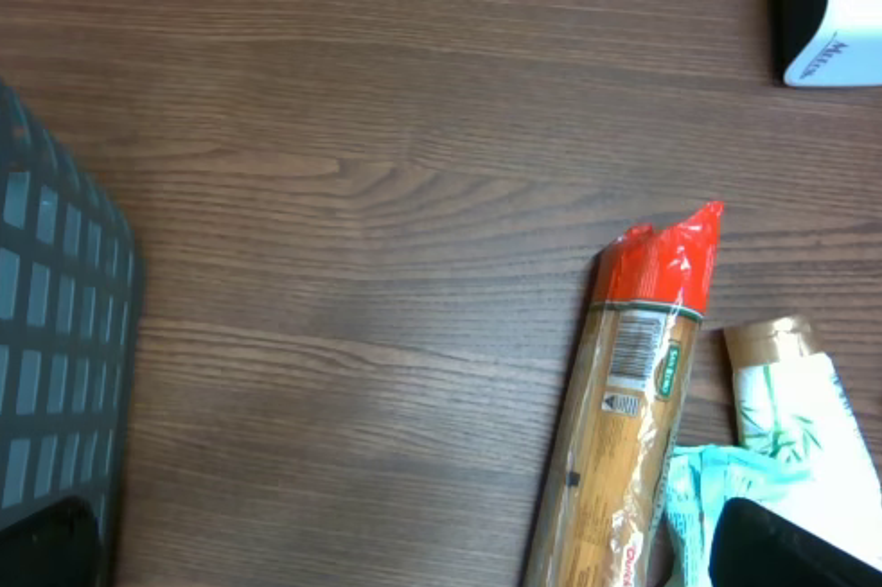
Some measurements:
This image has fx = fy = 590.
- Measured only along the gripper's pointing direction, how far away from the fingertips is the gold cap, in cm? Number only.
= 23.7
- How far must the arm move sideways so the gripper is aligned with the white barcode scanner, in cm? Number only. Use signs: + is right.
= 28.5
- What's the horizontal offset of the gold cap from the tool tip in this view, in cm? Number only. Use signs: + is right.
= 22.1
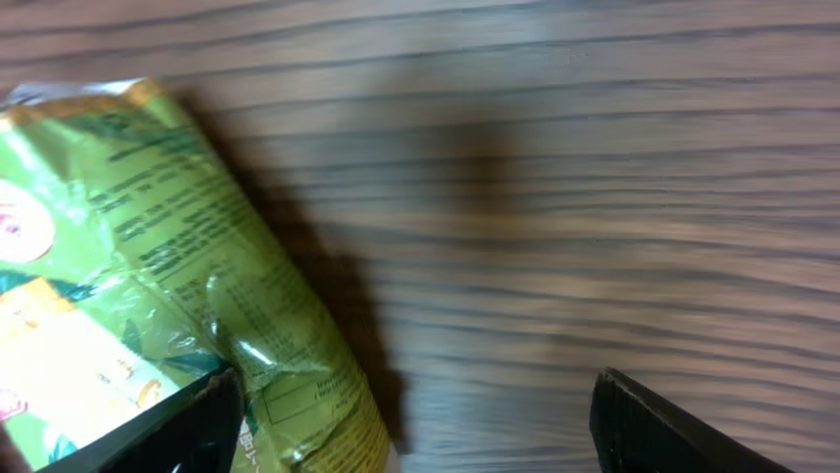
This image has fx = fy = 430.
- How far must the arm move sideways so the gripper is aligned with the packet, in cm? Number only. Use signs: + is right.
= -5.5
